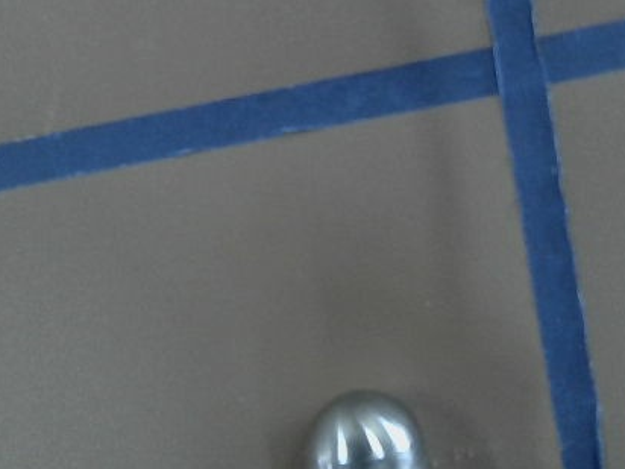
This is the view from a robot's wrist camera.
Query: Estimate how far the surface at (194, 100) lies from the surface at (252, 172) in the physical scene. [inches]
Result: My estimate is 0.8 in.
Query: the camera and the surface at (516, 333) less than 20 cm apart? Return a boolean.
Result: True
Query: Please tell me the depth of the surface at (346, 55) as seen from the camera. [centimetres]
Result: The surface at (346, 55) sits about 14.7 cm away.
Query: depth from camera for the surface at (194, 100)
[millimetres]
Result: Depth: 152 mm.
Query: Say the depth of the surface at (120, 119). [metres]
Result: Around 0.154 m.
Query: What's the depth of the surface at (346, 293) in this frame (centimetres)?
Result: Close to 15.6 cm.
